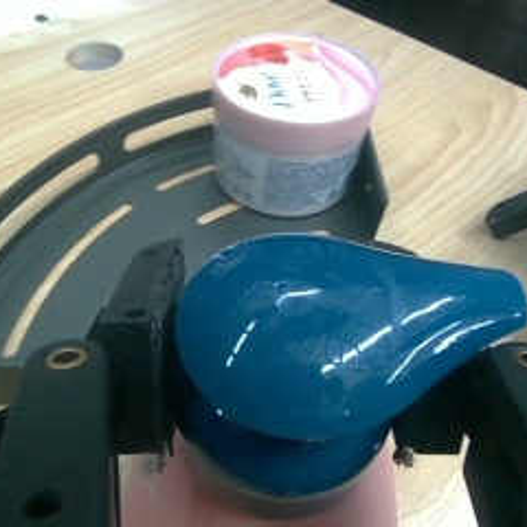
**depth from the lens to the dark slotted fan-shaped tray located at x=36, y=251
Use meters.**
~0.274 m

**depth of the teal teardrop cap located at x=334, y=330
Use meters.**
~0.074 m

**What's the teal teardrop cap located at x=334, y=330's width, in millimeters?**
~46 mm

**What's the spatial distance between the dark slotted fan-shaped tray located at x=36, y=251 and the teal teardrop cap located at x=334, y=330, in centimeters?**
~23.8 cm

